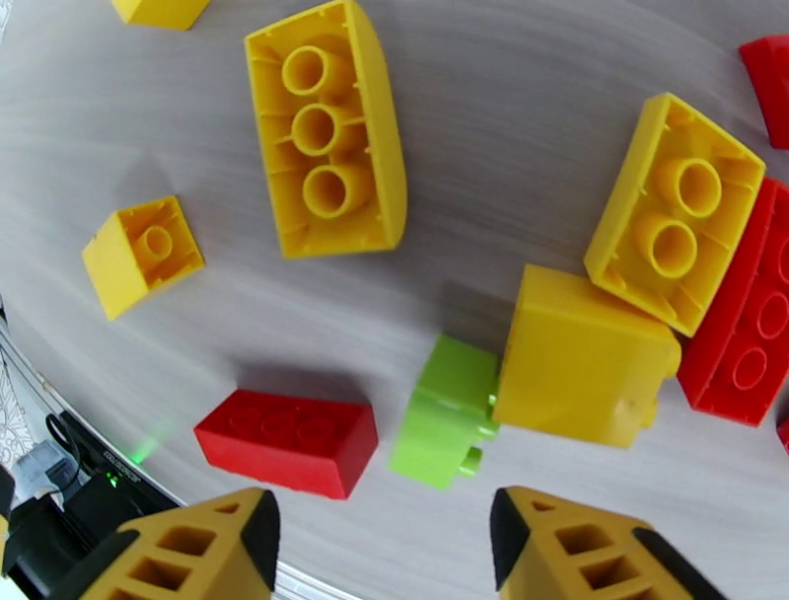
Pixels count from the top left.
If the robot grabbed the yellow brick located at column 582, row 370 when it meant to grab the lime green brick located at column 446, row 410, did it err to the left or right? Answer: right
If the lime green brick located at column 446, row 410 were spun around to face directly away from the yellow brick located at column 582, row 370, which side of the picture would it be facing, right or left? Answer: left
